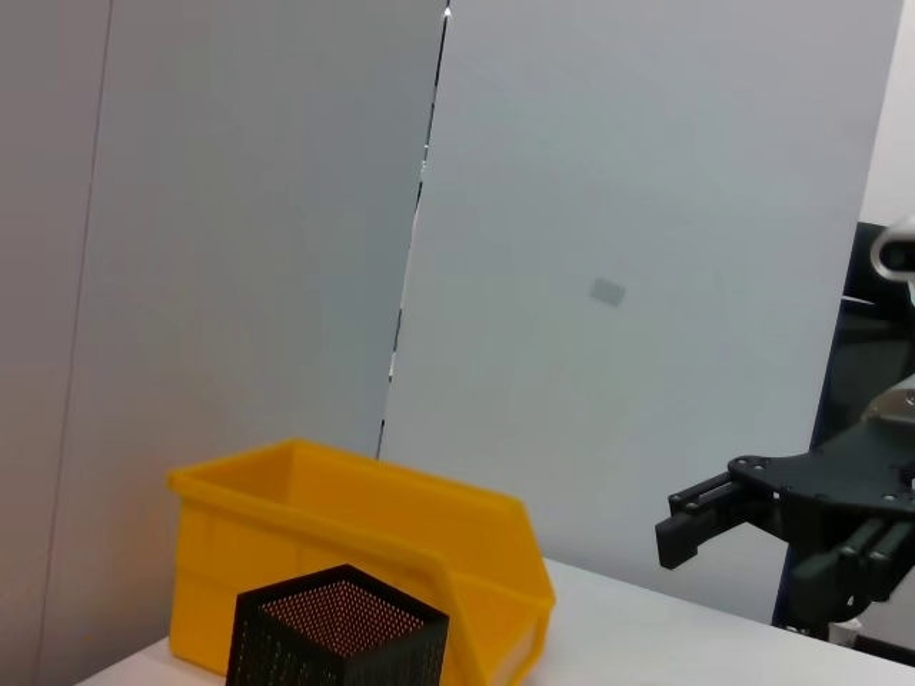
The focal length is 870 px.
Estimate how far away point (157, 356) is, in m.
0.564
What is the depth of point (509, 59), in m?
0.812
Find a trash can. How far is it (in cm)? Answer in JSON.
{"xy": [356, 550], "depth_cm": 47.4}
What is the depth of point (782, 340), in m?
0.779
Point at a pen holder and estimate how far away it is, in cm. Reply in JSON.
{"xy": [336, 629], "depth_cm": 44.8}
